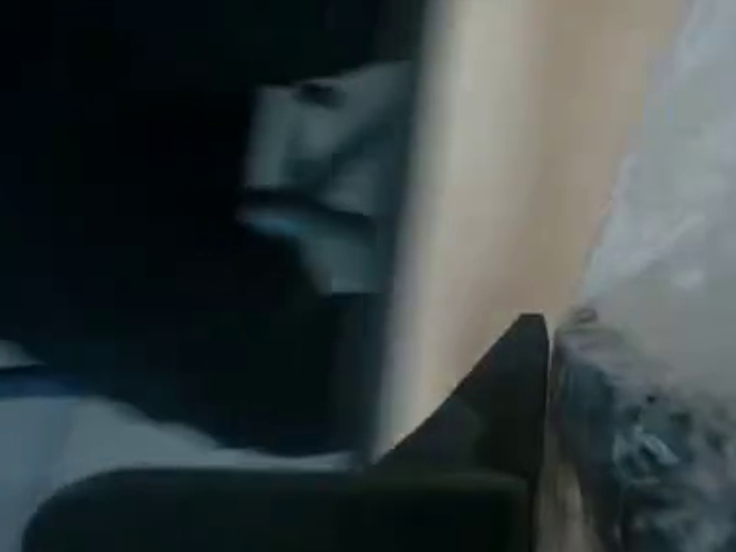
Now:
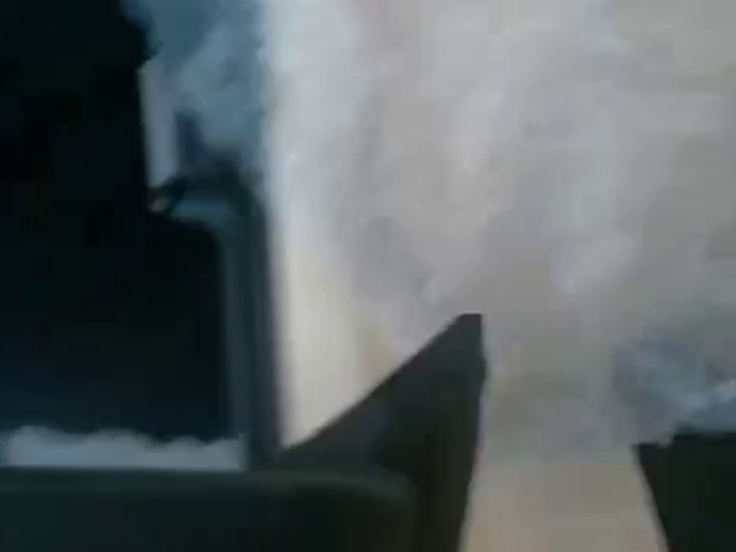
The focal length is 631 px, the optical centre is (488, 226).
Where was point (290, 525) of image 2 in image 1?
on the gripper
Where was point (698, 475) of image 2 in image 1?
on the gripper
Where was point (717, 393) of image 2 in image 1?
on the gripper
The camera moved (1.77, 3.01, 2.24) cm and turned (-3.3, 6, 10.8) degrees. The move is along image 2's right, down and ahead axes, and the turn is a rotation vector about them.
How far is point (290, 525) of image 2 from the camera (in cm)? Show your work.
Same point in image 1: it moves with the camera, so can't triangulate
Depth by eye: about 3.4 cm
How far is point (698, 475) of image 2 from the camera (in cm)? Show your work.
Same point in image 1: it moves with the camera, so can't triangulate
Depth by eye: about 7.3 cm
